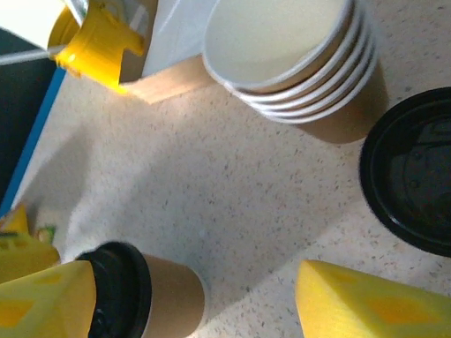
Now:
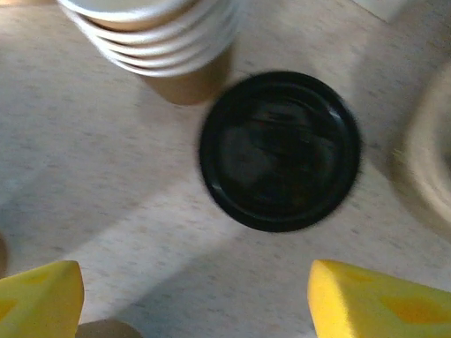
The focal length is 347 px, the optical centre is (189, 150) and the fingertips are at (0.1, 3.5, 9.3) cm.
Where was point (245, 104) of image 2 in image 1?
[405, 130]
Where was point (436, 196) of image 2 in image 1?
out of view
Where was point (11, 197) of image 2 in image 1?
[204, 245]
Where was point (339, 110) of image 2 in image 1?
out of view
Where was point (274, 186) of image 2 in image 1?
out of view
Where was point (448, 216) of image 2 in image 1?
out of view
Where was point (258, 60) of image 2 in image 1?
[417, 83]
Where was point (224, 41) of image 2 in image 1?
[364, 77]
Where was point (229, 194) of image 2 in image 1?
[407, 223]
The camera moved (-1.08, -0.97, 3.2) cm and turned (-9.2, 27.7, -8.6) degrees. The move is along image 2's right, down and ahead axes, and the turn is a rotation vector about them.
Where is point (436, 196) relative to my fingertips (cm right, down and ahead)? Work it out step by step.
In image 1: out of view, so can't triangulate
Depth by eye ~ 15.4 cm
Right of the camera = (x - centre x) * depth / focal length = (436 - 189) * 15.4 / 347 = 11.0 cm
Down from the camera = (y - centre y) * depth / focal length = (196 - 150) * 15.4 / 347 = 2.0 cm
Offset = (right, down, depth) - fingertips = (11.0, 2.0, 15.4) - (0.1, 3.5, 9.3) = (10.9, -1.5, 6.1) cm
Would closing now pinch that exact spot? no
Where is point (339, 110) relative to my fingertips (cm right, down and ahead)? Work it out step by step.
In image 1: out of view, so can't triangulate
Depth by eye ~ 19.5 cm
Right of the camera = (x - centre x) * depth / focal length = (339 - 189) * 19.5 / 347 = 8.4 cm
Down from the camera = (y - centre y) * depth / focal length = (110 - 150) * 19.5 / 347 = -2.2 cm
Offset = (right, down, depth) - fingertips = (8.4, -2.2, 19.5) - (0.1, 3.5, 9.3) = (8.3, -5.7, 10.2) cm
Would closing now pinch that exact spot? no
